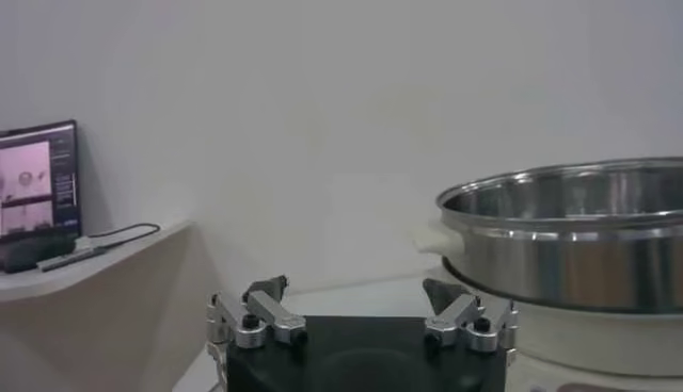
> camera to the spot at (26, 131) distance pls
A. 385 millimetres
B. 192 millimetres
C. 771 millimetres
C. 771 millimetres
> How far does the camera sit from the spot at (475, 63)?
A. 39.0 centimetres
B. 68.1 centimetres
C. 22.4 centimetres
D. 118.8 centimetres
B. 68.1 centimetres
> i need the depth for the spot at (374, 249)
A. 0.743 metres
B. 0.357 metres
A. 0.743 metres
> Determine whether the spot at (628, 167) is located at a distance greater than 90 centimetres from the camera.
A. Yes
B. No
B. No
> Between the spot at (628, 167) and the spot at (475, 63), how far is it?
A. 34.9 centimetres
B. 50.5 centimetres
A. 34.9 centimetres
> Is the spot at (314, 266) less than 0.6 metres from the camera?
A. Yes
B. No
B. No
